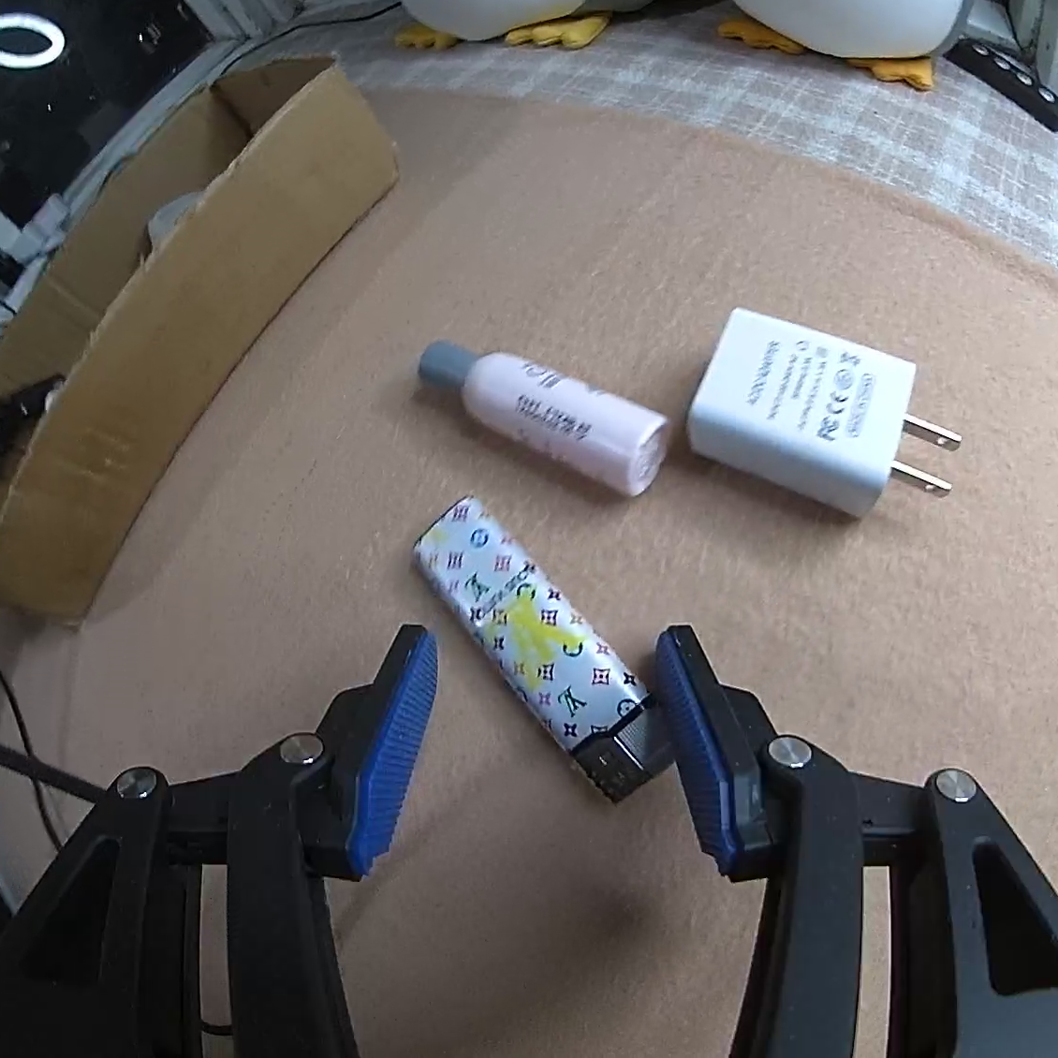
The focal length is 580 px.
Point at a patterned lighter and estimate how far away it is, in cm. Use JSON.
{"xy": [595, 709], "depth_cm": 11.6}
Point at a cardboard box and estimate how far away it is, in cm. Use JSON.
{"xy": [284, 147], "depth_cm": 16.6}
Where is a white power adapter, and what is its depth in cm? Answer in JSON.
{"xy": [803, 409], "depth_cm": 11.5}
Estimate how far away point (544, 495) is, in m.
0.151
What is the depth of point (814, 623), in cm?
12.0
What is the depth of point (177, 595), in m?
0.181
